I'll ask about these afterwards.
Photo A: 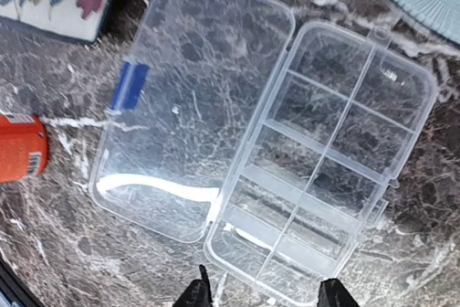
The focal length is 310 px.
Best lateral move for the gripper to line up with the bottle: left.
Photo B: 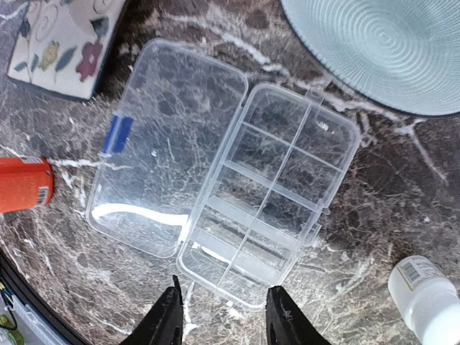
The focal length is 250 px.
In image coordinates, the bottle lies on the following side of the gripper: left.
